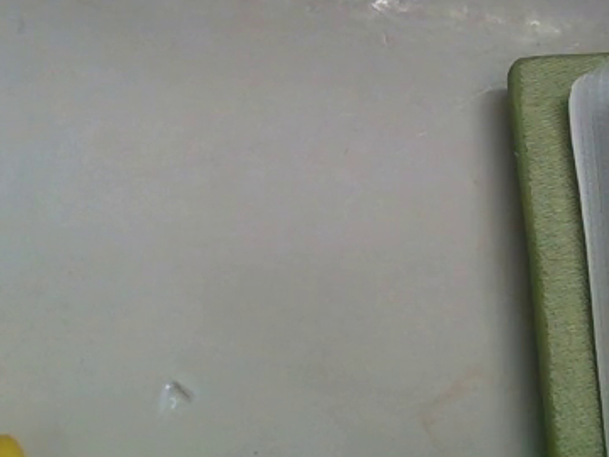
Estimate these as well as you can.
* **Euclidean the point at (x=540, y=347)–the worktop located at (x=141, y=153):** 3 inches
* **the point at (x=486, y=254) camera range:** 4 inches
* **the worktop located at (x=141, y=153) distance from viewpoint:** 4 inches
* **sensor-to-point at (x=269, y=302) distance:** 4 inches
* **the point at (x=464, y=193) depth:** 4 inches
